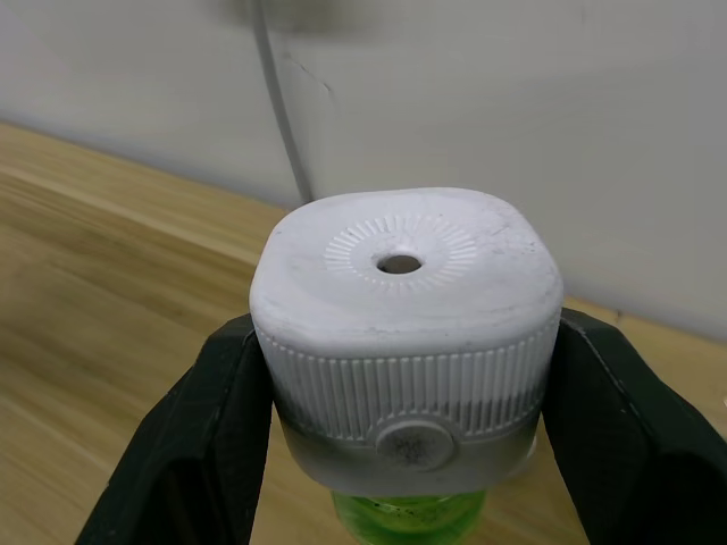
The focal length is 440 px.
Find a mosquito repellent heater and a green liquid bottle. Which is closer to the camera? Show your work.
Mosquito repellent heater: at (408, 329), depth: about 6.6 cm
Green liquid bottle: at (408, 517), depth: about 9.1 cm
Compare the depths: 6.6 < 9.1
Answer: mosquito repellent heater
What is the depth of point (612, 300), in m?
0.25
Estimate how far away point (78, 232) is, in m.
0.31
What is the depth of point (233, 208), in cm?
32.0
